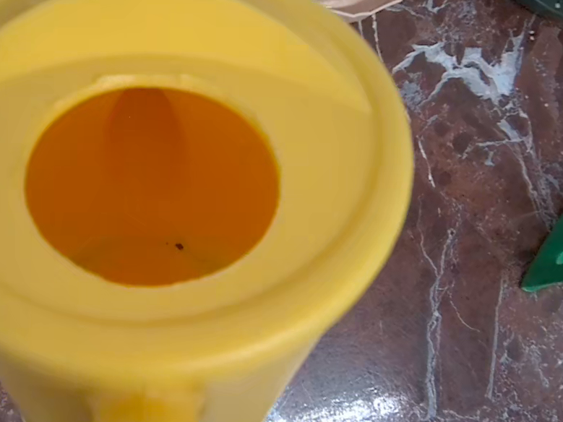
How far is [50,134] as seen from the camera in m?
0.077

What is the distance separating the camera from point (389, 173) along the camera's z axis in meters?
0.087

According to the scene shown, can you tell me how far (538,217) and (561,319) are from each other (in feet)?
0.197

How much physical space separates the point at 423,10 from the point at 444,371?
8.21 inches

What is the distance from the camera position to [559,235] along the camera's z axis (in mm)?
357

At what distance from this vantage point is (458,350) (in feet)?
1.091

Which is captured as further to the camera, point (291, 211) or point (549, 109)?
point (549, 109)

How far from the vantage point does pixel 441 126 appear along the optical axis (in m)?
0.342

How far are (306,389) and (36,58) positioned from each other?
0.824 ft

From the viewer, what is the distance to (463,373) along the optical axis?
333mm

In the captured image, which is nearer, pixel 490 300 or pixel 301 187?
pixel 301 187

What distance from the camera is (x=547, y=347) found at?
357 millimetres

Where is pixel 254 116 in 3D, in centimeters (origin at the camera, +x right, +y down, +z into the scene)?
(-0.5, -1.6, 8.8)

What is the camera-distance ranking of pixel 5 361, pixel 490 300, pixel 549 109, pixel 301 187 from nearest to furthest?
pixel 5 361, pixel 301 187, pixel 490 300, pixel 549 109

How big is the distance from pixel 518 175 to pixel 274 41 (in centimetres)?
30.3

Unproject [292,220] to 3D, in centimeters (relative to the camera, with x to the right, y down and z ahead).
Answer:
(0.1, 0.1, 7.8)

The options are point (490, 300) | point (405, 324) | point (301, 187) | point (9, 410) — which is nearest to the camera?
point (301, 187)

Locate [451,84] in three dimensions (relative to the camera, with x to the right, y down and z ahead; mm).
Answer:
(100, -75, 347)

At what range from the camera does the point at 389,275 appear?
0.319 metres

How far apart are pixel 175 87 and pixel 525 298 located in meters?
0.319

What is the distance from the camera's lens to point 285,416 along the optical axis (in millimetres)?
286

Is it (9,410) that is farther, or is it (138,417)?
(9,410)

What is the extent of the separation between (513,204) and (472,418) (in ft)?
0.410
